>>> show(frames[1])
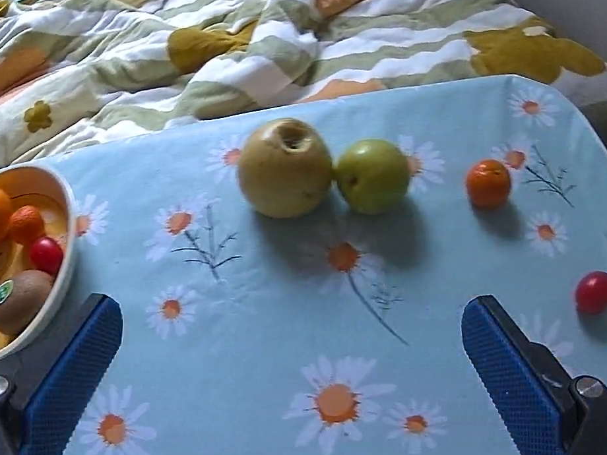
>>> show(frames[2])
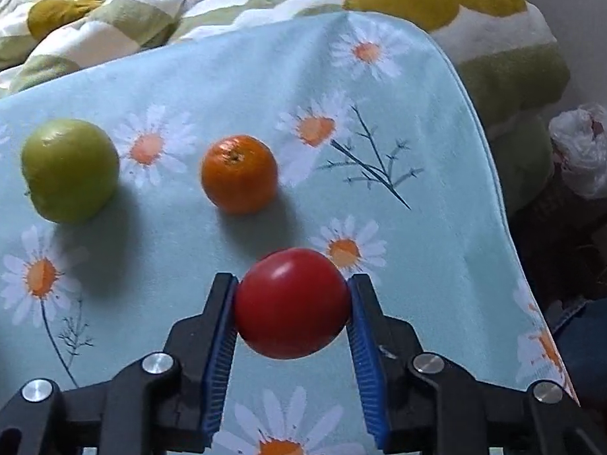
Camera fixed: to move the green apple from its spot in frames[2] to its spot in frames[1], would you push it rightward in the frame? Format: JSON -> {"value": "yes"}
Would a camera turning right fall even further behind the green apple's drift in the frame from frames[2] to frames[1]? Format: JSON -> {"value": "no"}
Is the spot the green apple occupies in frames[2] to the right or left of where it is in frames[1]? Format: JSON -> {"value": "left"}
